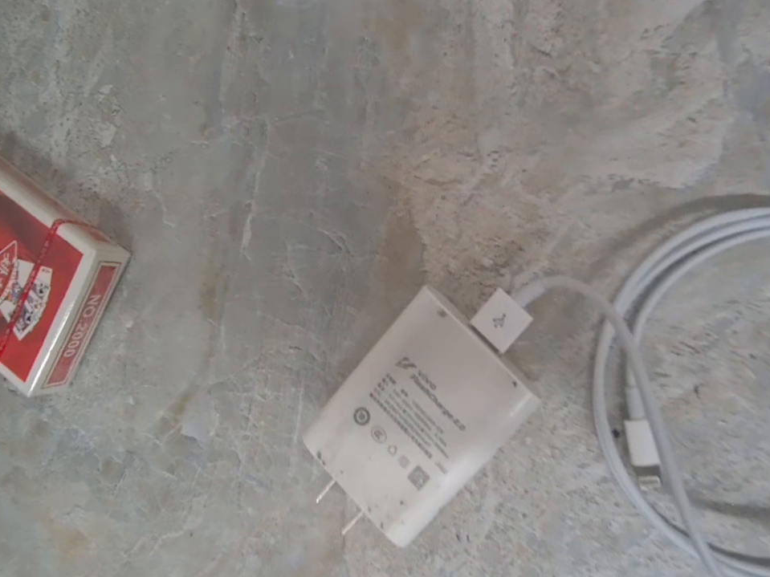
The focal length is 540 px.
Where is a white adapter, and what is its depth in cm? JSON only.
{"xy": [423, 416], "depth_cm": 15.4}
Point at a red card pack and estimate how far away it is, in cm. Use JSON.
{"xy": [5, 262], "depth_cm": 19.8}
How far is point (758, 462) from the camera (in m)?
0.154
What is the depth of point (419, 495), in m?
0.154
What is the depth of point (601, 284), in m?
0.163
